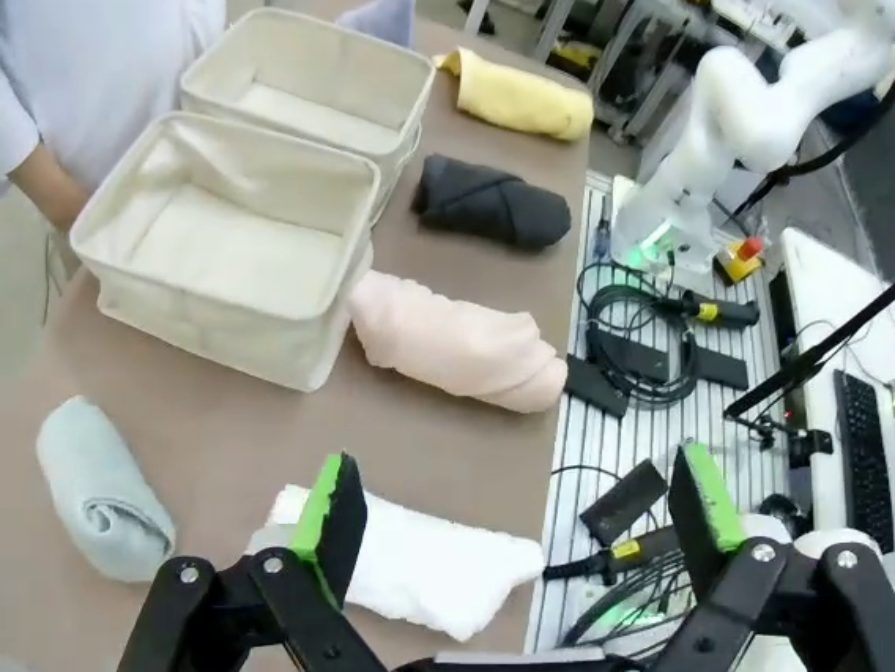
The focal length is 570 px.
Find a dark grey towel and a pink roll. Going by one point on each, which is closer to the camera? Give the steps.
Dark grey towel: at (470, 199), depth ≈ 71.1 cm
Pink roll: at (467, 349), depth ≈ 56.6 cm
Comparison: 56.6 < 71.1
Closer: pink roll
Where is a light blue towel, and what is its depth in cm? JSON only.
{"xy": [114, 516], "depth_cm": 29.1}
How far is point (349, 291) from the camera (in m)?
0.61
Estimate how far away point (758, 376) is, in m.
1.02
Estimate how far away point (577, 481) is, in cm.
78.6
